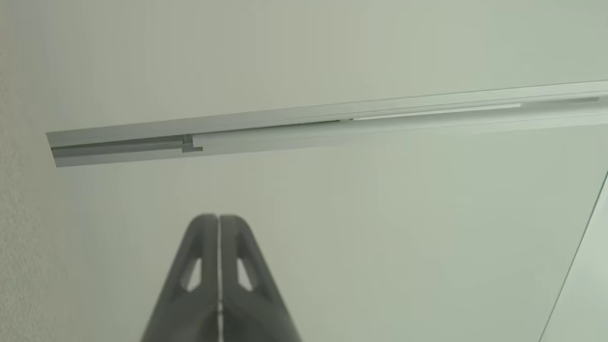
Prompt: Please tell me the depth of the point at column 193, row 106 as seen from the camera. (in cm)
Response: Approx. 75.0 cm.

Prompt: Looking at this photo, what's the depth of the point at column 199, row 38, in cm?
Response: Approx. 69.9 cm.

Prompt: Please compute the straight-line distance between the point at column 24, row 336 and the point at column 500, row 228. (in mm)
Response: Approx. 910 mm.

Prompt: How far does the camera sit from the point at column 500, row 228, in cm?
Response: Approx. 100.0 cm.

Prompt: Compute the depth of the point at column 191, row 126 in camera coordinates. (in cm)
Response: Approx. 76.4 cm.

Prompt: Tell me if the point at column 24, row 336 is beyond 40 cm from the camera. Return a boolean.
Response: False

